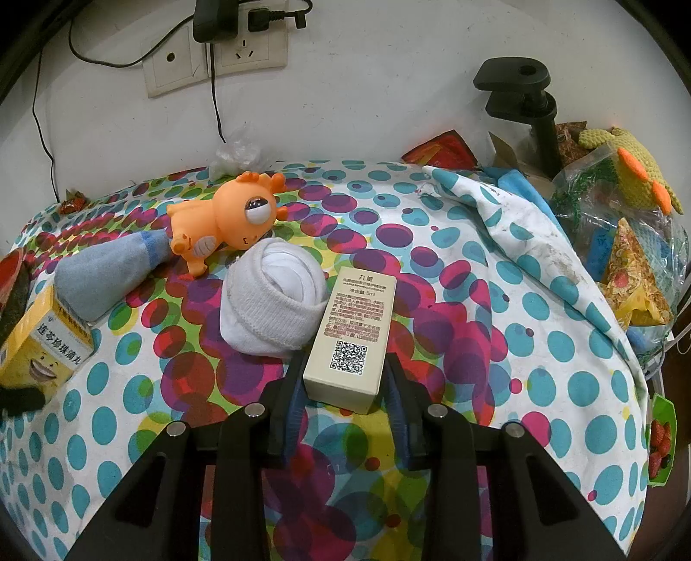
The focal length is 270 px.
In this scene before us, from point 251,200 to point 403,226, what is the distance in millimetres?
116

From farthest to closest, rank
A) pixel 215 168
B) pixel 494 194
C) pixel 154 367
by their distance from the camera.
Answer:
pixel 215 168
pixel 494 194
pixel 154 367

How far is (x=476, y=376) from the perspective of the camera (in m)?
0.106

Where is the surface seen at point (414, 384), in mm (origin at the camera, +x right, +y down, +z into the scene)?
(26, 35, 94)

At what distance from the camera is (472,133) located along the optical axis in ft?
0.821

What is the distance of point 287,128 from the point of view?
0.247 metres

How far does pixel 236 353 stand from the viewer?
130mm

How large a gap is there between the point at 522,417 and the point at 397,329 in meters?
0.088

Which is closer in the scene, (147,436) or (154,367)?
(147,436)

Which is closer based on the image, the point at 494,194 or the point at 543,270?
the point at 543,270

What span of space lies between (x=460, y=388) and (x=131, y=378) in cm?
17.7

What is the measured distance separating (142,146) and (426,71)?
1.144 feet

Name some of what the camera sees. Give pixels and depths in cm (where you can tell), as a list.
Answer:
- polka-dot cloth (497, 336): 13.9 cm
- blue sock (105, 269)
- cream box (353, 334): 10.8 cm
- black clamp (525, 106): 16.9 cm
- orange toy (229, 223): 14.5 cm
- rolled white sock (269, 298): 10.3 cm

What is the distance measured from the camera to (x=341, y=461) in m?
0.098

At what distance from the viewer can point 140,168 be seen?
25.0 centimetres

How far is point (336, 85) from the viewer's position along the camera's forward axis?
212 mm

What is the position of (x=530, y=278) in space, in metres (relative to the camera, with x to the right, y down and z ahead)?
(0.143, -0.011, 0.169)

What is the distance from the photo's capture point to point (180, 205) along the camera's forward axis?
136mm
